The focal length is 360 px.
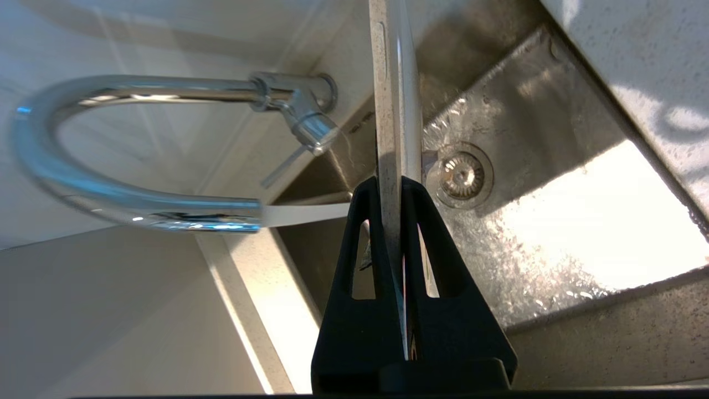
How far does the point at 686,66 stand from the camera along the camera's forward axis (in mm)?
273

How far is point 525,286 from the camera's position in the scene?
59.1 centimetres

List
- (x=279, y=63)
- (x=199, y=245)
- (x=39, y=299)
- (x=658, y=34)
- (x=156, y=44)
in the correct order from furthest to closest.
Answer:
(x=199, y=245) → (x=39, y=299) → (x=279, y=63) → (x=156, y=44) → (x=658, y=34)

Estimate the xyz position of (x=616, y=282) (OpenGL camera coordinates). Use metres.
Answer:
(0.364, -0.116, -0.489)

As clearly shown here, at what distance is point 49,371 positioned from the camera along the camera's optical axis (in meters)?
0.57

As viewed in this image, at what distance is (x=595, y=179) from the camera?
19.29 inches

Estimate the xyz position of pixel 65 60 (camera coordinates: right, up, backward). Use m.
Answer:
(-0.284, 0.136, -0.348)

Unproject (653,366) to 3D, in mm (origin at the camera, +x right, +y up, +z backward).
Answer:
(393, -219, -461)

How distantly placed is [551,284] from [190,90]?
0.57 meters

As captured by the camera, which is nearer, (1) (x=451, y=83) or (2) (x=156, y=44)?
(2) (x=156, y=44)

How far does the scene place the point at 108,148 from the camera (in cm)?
48.8

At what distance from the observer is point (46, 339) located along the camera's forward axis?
1.916ft

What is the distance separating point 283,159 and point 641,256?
554mm

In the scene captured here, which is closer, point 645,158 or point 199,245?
point 645,158

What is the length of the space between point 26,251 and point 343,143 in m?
0.59

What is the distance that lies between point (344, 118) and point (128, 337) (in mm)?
565

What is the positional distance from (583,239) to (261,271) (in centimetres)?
58.5

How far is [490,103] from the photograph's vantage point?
57.2 centimetres

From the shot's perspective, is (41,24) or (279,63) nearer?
(41,24)

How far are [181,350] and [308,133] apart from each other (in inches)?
21.34

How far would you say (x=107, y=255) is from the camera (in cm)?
69.7

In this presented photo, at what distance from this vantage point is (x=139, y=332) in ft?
2.19

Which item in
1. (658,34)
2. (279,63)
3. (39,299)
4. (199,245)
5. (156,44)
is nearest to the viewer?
(658,34)
